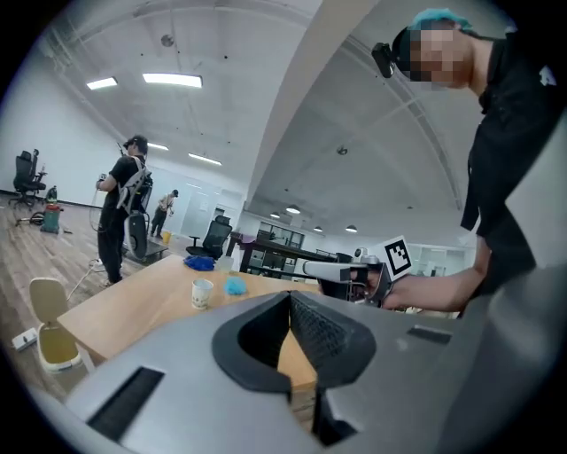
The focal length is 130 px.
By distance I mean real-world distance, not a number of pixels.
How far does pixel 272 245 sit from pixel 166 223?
5.551 metres

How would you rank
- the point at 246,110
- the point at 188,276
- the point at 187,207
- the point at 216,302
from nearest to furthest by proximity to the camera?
the point at 216,302 → the point at 188,276 → the point at 246,110 → the point at 187,207

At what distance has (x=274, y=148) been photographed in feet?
5.371

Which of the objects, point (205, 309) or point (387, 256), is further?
point (205, 309)

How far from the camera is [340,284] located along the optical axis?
22.0 centimetres

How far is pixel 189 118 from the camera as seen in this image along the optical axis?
2904 mm

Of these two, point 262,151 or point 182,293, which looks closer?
point 182,293

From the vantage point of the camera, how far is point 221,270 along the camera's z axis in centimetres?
79.0

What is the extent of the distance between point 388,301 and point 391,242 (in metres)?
0.108

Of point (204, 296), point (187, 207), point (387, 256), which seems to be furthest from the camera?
point (187, 207)

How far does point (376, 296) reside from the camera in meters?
0.177

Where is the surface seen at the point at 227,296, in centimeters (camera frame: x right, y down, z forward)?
(-25.6, 32.0, 52.6)

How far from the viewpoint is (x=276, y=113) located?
106.0cm

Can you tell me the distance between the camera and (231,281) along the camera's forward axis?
0.591 metres

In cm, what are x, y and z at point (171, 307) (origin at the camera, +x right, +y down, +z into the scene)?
(-36.2, 26.4, 30.9)

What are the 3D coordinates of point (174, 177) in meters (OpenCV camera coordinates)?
(-4.586, -1.959, 4.433)

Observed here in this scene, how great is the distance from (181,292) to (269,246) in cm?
73.7

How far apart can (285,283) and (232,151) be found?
16.809 ft

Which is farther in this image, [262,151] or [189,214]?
[189,214]

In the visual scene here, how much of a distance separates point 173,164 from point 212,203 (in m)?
2.552

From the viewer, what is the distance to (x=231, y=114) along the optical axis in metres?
2.781

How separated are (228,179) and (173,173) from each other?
242.5cm

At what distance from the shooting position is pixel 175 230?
440.2 centimetres
